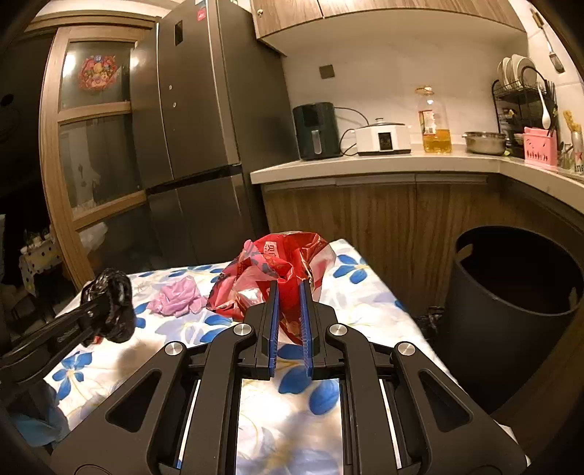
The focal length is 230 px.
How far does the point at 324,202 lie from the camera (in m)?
0.833

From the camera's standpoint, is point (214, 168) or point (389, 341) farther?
point (214, 168)

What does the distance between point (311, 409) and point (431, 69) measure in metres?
1.506

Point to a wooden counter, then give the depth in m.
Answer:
(383,172), 0.700 m

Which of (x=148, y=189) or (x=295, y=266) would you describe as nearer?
(x=295, y=266)

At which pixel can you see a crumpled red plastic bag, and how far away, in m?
(277, 267), 0.131 m

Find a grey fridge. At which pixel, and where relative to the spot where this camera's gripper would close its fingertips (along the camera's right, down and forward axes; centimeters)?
(204,146), offset (-33.8, -37.8, 66.6)

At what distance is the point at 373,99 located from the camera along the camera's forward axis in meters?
1.044

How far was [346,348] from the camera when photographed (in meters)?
0.066

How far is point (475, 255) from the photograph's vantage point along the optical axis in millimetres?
267

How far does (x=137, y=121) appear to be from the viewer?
0.927 metres

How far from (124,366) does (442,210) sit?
925 mm

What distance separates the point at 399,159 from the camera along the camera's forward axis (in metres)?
0.645

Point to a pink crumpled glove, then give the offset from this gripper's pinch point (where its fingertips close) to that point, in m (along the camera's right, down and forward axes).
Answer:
[179, 300], offset (-0.174, 0.070, 0.178)

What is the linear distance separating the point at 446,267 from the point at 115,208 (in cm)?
164.6

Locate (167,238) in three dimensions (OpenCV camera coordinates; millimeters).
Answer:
(-696, 34, 1139)

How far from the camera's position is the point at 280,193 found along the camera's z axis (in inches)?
35.23

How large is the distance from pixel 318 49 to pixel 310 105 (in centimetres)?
49.3

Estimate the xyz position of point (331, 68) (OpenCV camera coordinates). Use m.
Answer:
(0.255, -0.992, 1.058)

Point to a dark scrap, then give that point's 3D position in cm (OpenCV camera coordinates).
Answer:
(431, 322), at (51.3, 32.3, 63.6)

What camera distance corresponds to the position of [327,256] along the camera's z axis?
0.158m

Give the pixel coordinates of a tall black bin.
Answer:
[511, 311]

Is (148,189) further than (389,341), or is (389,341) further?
(148,189)
